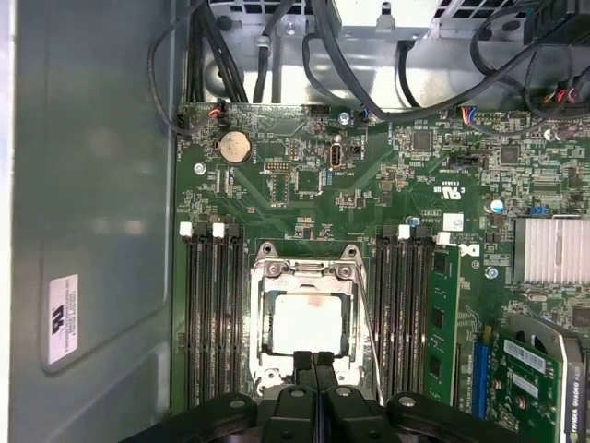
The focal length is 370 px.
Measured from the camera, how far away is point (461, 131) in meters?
0.240

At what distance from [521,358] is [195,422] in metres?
0.182

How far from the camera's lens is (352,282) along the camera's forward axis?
9.31 inches

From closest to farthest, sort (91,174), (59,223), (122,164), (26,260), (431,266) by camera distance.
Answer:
(26,260), (59,223), (91,174), (122,164), (431,266)

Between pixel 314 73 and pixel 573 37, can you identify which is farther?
pixel 314 73

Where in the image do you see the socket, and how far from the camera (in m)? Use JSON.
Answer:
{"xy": [272, 378], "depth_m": 0.234}

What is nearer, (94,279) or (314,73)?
(94,279)

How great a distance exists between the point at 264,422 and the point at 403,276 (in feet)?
0.520

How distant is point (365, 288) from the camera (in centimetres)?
24.0

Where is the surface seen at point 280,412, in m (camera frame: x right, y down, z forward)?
(-0.003, 0.051, 0.100)

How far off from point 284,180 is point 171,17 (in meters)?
0.126

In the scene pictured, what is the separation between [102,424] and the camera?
168 millimetres

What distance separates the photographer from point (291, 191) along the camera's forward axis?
0.242 metres

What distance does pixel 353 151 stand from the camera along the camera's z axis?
237mm

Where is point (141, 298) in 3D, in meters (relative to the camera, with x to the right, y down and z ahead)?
(-0.084, 0.041, 0.203)

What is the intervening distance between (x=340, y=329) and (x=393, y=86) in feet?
0.554

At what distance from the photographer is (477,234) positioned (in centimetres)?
24.0

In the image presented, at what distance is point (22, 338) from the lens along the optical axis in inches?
4.52
